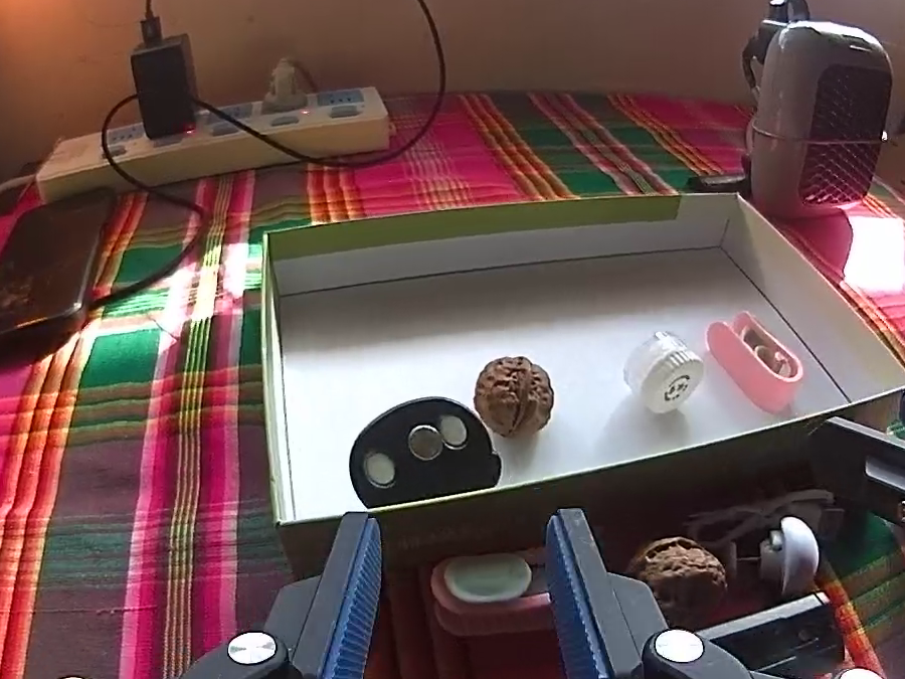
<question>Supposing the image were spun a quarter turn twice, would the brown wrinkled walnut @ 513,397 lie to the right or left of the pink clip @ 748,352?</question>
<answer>right</answer>
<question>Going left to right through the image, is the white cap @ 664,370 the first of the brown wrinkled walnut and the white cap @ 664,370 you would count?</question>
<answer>no</answer>
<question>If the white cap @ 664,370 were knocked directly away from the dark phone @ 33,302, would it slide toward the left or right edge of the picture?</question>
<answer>right</answer>
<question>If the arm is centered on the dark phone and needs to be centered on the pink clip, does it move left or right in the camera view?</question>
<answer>right</answer>
